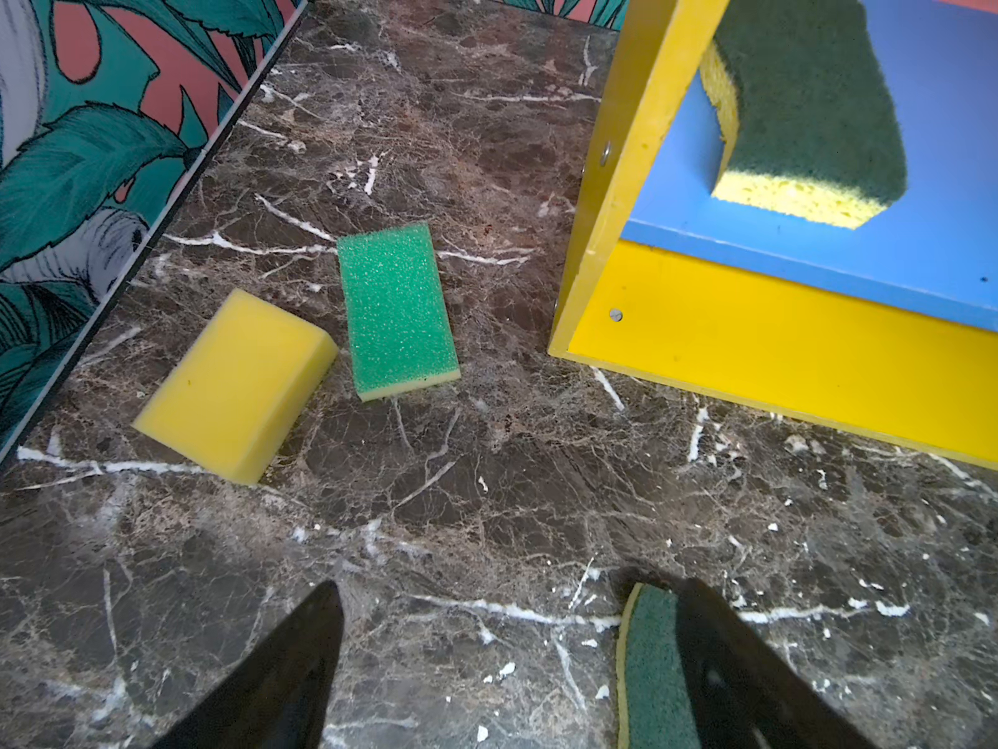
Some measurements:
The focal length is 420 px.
Would you agree or disagree with calling it a mistake to say the wavy dark-green-on-yellow sponge at x=789, y=66 is left of the gripper from the camera's view?
Answer:
agree
If detections are sorted by top-left-origin y in ascending order, which comes first, the yellow foam block at x=224, y=409 or the wavy dark-green-on-yellow sponge at x=789, y=66?
Answer:
the wavy dark-green-on-yellow sponge
A curtain drawn across the picture starting from the left side would cover which first, the bright green sponge at x=399, y=329 or the yellow foam block at x=224, y=409?
Answer:
the yellow foam block
If the wavy dark-green-on-yellow sponge at x=789, y=66's image x-coordinate (increasing rightward) were mistakenly reported using the bright green sponge at x=399, y=329's, would the value be too small or too large?
Answer:
too small
